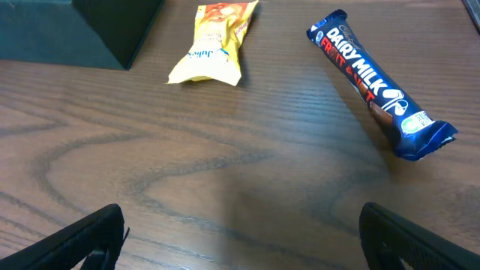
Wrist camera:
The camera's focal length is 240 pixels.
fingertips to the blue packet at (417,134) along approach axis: 7.1 cm
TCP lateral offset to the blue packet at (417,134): 11.6 cm to the right
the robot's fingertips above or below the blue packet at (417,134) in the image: below
